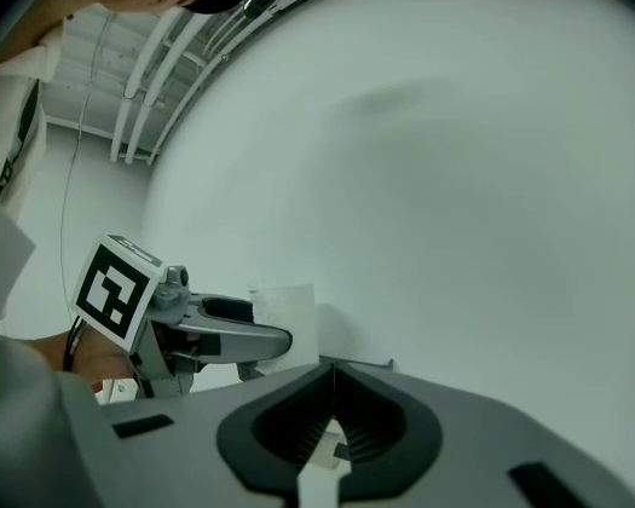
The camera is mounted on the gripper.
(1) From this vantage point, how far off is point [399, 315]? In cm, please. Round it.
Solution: 18 centimeters.
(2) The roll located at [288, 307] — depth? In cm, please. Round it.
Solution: Estimated at 17 centimeters.
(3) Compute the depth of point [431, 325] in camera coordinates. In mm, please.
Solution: Roughly 163 millimeters.
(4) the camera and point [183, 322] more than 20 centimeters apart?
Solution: No
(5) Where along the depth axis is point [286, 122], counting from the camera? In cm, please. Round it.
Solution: Estimated at 34 centimeters.
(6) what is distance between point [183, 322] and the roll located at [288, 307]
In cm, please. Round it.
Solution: Close to 9 centimeters.
